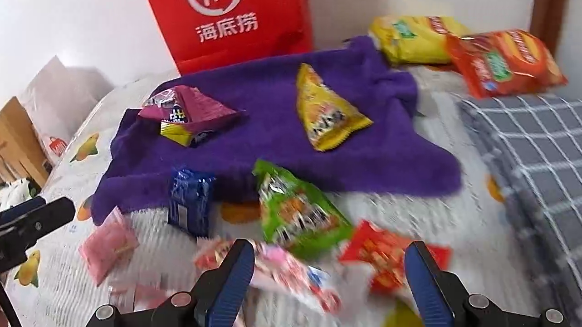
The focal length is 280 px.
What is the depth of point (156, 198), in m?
0.242
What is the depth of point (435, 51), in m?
0.359
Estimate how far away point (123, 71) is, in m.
0.483
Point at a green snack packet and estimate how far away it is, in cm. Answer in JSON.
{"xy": [299, 219], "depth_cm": 19.2}
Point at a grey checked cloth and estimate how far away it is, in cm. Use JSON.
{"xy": [566, 165], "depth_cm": 19.8}
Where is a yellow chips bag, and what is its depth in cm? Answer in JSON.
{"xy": [329, 118], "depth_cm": 26.2}
